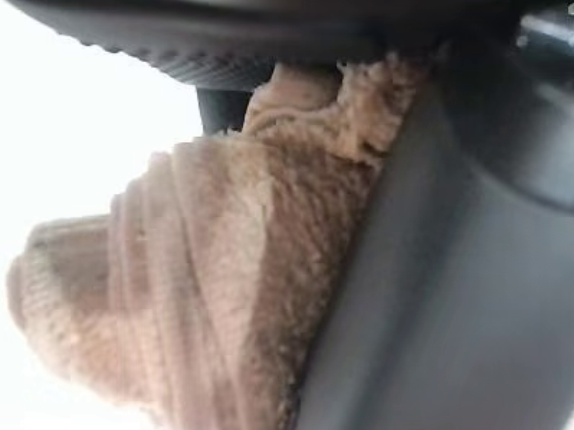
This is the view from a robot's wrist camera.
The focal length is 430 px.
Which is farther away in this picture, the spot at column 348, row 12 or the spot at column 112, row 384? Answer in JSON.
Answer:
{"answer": "spot at column 112, row 384"}
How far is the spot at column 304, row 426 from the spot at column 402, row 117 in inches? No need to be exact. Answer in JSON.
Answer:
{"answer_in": 2}
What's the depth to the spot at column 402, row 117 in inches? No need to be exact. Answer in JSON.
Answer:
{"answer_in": 3}
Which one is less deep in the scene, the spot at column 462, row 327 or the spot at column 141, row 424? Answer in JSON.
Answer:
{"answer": "spot at column 462, row 327"}
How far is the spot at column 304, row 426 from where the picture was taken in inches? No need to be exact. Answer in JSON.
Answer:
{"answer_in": 3}
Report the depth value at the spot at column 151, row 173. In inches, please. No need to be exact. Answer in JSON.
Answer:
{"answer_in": 4}
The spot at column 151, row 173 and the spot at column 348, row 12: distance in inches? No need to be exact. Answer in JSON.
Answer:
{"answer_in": 2}
